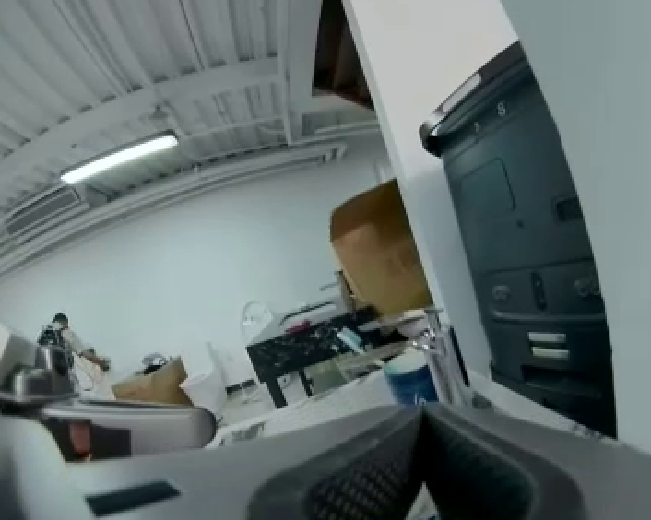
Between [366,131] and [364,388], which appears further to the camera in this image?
[366,131]

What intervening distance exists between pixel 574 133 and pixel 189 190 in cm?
416.2

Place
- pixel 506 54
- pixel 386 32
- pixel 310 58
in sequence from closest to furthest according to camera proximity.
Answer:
pixel 506 54, pixel 386 32, pixel 310 58

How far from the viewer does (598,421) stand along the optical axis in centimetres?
34.5

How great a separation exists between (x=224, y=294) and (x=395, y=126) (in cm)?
327.1

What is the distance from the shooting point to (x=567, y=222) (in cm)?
37.6

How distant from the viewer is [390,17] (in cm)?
99.7

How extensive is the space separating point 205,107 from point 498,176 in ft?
10.07

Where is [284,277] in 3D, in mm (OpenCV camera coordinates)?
(-531, 225, 3741)

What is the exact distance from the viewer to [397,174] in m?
1.00

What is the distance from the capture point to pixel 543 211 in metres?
0.42

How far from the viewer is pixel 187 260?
3695mm

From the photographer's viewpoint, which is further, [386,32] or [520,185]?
[386,32]

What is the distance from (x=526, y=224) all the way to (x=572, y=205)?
0.372 ft

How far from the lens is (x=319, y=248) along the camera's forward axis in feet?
12.52

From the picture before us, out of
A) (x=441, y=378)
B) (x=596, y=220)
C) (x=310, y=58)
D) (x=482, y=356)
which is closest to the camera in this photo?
(x=596, y=220)

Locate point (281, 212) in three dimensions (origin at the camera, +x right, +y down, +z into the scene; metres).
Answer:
(-0.602, -0.624, 3.839)

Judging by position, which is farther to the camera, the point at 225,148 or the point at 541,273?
the point at 225,148

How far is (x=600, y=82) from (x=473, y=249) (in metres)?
0.63

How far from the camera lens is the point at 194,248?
3.71 meters

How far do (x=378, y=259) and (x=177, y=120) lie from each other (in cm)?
268.1

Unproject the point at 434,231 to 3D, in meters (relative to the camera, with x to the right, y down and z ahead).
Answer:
(0.375, -0.104, 0.916)

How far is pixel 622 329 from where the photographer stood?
0.371ft
